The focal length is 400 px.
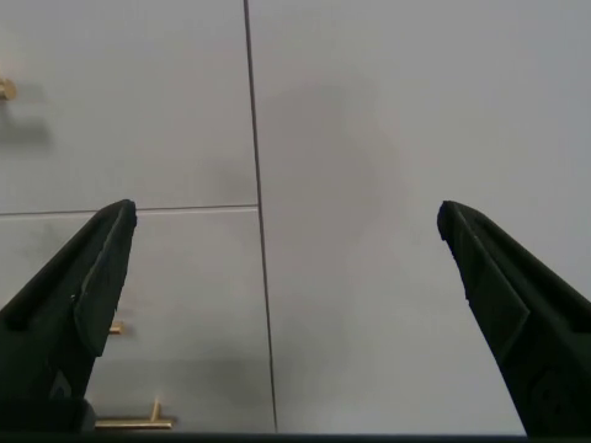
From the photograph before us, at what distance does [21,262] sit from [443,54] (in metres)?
0.388

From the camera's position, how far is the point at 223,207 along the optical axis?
0.329 m

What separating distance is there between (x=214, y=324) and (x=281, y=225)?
0.156 m

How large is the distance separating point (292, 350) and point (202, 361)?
0.380ft

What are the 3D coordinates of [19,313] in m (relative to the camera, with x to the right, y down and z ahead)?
(-0.055, 0.018, 0.075)

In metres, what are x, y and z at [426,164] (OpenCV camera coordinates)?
(0.102, -0.045, 0.325)

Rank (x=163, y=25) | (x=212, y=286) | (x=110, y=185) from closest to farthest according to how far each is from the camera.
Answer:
(x=163, y=25) < (x=110, y=185) < (x=212, y=286)

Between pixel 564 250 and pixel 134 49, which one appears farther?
pixel 564 250

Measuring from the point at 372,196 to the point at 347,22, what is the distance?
139mm

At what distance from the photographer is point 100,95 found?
0.837 ft

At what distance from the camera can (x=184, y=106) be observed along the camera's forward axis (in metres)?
0.268

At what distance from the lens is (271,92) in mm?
270

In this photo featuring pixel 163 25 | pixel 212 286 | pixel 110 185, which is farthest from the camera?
pixel 212 286

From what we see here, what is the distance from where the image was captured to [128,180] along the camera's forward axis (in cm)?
30.2

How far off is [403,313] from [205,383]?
0.894ft

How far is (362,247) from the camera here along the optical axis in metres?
0.372

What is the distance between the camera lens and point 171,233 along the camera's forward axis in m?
0.340

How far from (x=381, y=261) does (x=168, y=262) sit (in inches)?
7.79

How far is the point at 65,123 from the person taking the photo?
0.265 m

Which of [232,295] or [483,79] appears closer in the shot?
[483,79]

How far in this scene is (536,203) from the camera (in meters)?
0.363

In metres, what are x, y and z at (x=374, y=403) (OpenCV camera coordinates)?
(0.095, 0.222, 0.498)
